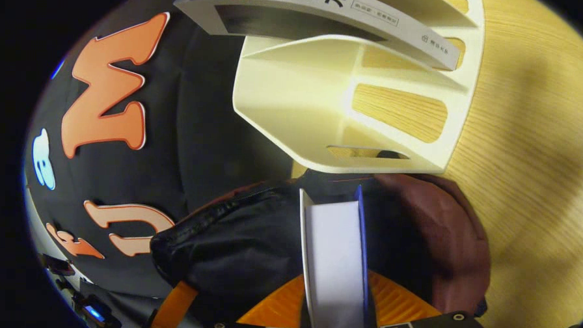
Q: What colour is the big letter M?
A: Orange
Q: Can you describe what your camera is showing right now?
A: I can see a cream plastic holder with something white and grey in it on a wooden surface, a dark bag-like item below it, a book-like object between orange gripper fingers, and big orange letters on a black background.
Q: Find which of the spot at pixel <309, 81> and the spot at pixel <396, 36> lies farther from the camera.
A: The spot at pixel <309, 81>
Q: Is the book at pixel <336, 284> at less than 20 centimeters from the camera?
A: Yes
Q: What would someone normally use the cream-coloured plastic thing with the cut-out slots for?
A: It is normally used for holding and organising things such as books, magazines or papers.
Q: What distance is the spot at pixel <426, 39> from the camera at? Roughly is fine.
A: Approx. 11 centimeters
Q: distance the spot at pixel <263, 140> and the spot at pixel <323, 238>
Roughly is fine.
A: Approx. 45 centimeters
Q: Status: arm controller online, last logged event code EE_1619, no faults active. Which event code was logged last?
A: EE_1619
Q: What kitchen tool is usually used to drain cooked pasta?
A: A colander
